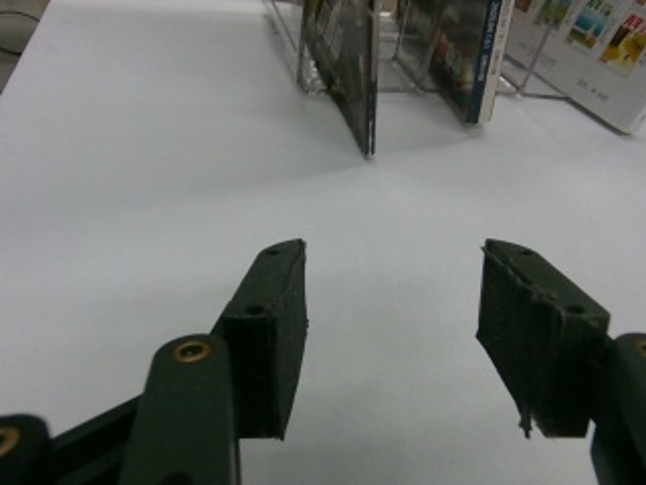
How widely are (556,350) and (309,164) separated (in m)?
0.16

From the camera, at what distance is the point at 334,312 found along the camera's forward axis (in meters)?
0.15

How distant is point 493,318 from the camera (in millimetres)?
93

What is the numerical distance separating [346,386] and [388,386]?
1.3 centimetres

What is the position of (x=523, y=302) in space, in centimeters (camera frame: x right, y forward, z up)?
(3.8, 7.9, -1.1)

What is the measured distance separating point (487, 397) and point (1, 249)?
16.4 cm

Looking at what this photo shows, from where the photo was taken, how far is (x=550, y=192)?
0.22 metres

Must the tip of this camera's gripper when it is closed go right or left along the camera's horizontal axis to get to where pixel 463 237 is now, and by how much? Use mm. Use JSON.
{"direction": "right", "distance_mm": 42}

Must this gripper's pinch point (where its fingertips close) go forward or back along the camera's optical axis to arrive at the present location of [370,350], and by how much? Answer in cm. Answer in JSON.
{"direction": "forward", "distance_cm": 2.9}

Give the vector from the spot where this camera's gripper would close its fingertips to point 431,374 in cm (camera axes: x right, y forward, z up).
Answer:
(1.6, 2.5, -3.5)

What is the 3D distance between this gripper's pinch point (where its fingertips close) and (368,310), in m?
0.04

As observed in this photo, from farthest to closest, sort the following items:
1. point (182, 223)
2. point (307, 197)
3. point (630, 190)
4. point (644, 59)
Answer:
1. point (644, 59)
2. point (630, 190)
3. point (307, 197)
4. point (182, 223)

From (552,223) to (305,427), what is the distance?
0.15 metres

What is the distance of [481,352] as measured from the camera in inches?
5.72

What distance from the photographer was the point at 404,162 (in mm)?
223

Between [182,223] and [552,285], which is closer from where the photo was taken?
[552,285]

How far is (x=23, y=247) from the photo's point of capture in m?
0.15

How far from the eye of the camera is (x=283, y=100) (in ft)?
0.83

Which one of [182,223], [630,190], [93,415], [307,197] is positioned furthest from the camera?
[630,190]

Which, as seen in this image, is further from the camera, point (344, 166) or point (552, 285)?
point (344, 166)

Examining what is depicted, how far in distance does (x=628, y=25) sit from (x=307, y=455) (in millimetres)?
320

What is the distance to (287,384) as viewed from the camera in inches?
3.20

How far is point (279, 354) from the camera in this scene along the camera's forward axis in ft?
0.25

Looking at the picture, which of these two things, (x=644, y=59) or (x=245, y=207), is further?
(x=644, y=59)

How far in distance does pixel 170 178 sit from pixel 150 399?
145 mm

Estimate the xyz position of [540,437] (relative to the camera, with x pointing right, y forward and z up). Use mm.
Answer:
(65, 126, -59)

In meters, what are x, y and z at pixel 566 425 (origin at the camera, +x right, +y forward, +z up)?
(0.042, 0.072, -0.032)
